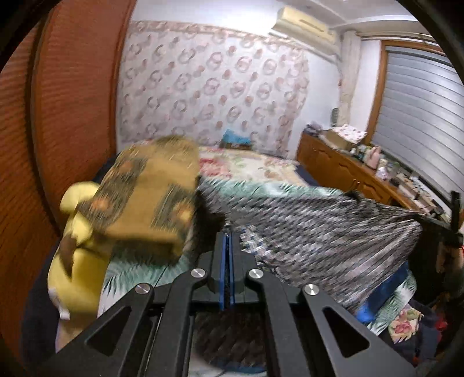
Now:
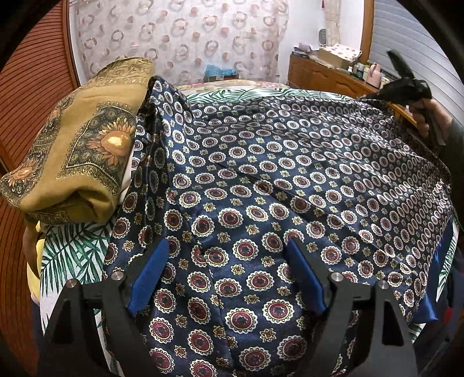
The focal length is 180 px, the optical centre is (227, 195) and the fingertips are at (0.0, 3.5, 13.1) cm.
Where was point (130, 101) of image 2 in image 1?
[189, 185]
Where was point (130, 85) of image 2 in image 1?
[187, 170]
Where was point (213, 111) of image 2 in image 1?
[234, 203]
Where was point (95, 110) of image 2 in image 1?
[168, 186]
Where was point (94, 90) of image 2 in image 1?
[162, 164]
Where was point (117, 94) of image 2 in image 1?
[181, 177]
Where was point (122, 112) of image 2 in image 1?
[186, 194]
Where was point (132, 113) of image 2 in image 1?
[192, 197]
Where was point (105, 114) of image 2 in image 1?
[177, 193]
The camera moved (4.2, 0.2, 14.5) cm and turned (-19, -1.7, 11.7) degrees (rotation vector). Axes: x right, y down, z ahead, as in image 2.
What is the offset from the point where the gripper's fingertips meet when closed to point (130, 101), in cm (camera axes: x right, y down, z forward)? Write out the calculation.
Same point in image 1: (189, 185)
Lens distortion: too large to triangulate
Estimated depth ~ 16.7 cm
Right of the camera ~ -11.4 cm
Down from the camera ~ -11.0 cm
From the fingertips = (right, down, depth) - fingertips = (-11.4, -11.0, 16.7) - (0.0, 3.5, 13.1) = (-11.4, -14.5, 3.6) cm
Would closing now pinch that exact spot? no
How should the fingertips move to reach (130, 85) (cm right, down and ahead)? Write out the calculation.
Same point in image 1: (187, 170)
Lens distortion: too large to triangulate
Estimated depth ~ 18.5 cm
Right of the camera ~ -13.4 cm
Down from the camera ~ -15.1 cm
From the fingertips = (right, down, depth) - fingertips = (-13.4, -15.1, 18.5) - (0.0, 3.5, 13.1) = (-13.4, -18.6, 5.4) cm
Would closing now pinch that exact spot? no
